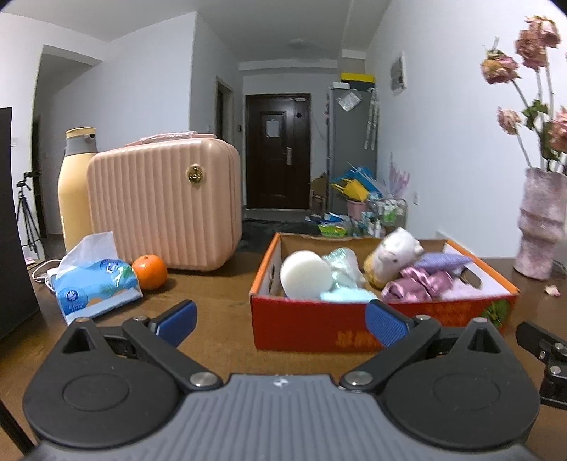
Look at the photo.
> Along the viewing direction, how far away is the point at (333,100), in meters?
2.671 m
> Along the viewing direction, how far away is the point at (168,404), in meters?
0.047 m
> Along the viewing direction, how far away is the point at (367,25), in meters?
2.188 m
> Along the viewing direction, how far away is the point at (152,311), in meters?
0.339 m
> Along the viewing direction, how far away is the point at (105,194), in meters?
0.422 m
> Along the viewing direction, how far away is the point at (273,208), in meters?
4.937 m
